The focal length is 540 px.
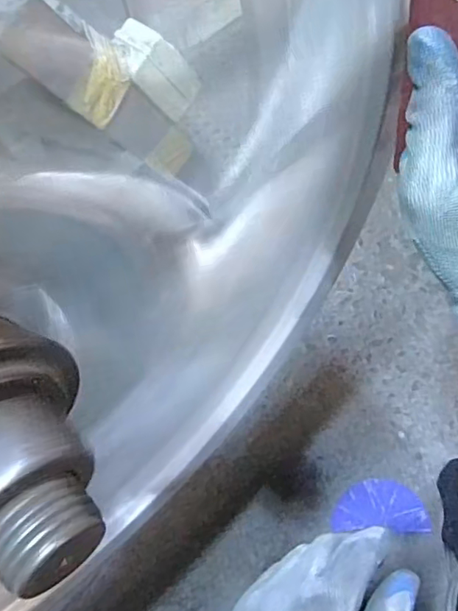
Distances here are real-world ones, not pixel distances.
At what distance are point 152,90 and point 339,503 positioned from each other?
62.2 cm

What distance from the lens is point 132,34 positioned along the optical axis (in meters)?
0.514

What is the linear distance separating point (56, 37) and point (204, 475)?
2.113 feet

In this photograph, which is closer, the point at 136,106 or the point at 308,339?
the point at 136,106

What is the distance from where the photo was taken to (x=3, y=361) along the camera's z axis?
0.690ft

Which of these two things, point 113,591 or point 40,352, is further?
point 113,591

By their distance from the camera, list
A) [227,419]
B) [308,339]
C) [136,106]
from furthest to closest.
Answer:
1. [308,339]
2. [136,106]
3. [227,419]

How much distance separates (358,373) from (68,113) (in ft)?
2.006

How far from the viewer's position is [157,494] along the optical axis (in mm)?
444

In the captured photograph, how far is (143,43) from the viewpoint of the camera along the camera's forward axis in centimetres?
50.4

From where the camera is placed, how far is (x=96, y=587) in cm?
80.5

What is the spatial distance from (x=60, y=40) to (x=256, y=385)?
0.314m

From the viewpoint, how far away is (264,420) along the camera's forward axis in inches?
34.40

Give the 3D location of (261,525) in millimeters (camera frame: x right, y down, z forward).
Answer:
(51, 333, 814)

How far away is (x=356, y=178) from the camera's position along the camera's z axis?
34.1 centimetres

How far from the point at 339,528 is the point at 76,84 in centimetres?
66.9

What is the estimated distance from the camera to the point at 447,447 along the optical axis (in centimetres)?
80.9

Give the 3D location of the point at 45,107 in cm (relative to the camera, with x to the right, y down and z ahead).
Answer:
(-14.8, -16.2, 46.1)

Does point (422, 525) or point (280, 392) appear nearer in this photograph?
point (422, 525)

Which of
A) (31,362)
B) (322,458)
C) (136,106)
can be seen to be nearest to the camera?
(31,362)

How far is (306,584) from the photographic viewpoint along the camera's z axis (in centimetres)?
30.0

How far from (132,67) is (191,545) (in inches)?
25.70

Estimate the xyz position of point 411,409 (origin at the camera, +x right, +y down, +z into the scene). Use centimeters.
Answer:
(29.8, 17.0, 84.8)
